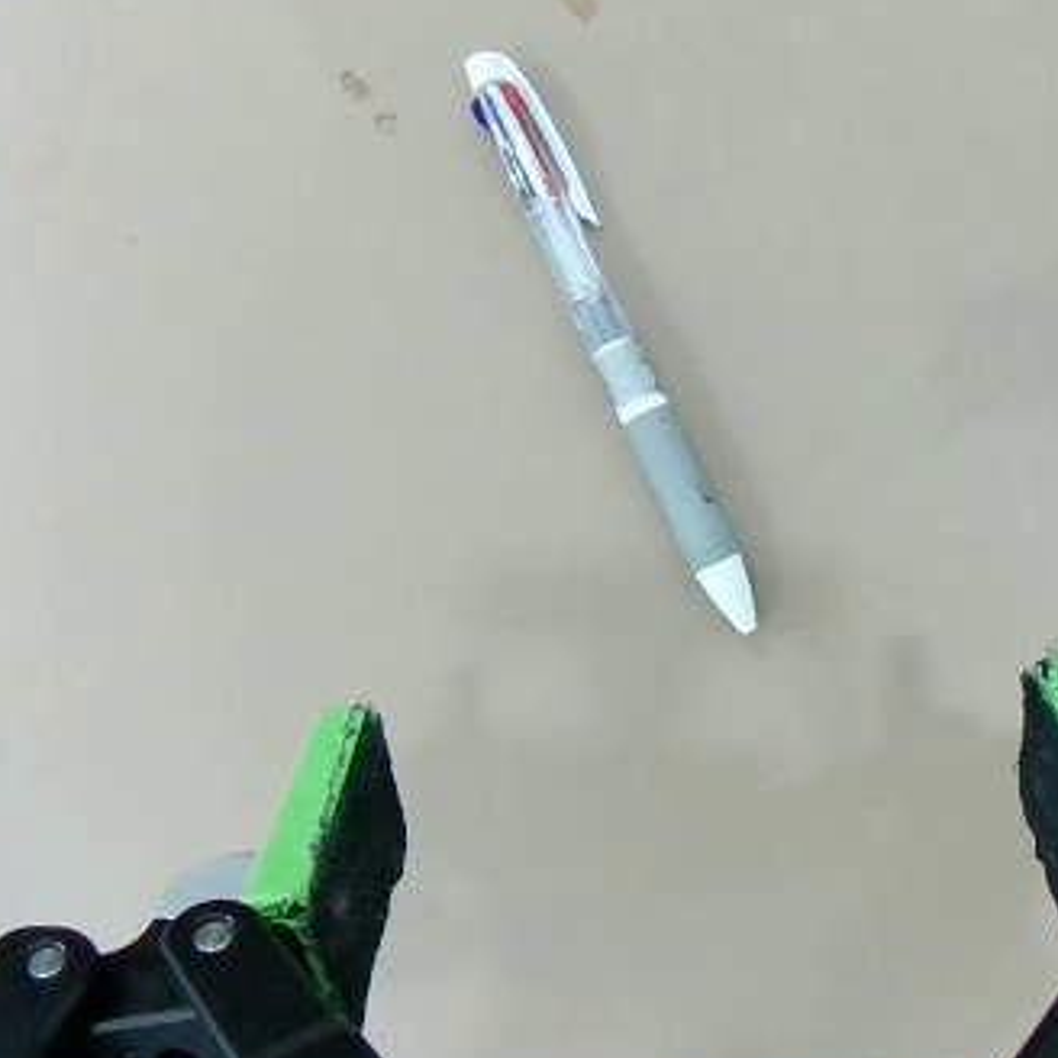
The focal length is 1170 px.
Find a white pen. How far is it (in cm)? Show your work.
Pixel: (608, 340)
Edge pixels: (485, 52), (754, 631)
Size in pixels = sqrt((754 - 485)**2 + (631 - 52)**2) = 638 px
Actual size ~ 14.2 cm
Depth = focal length * actual size / size in pixels = 1170 * 14.2 / 638 = 26.0 cm
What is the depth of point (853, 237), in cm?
24.8
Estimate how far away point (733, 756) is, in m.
0.242
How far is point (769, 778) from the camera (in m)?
0.240
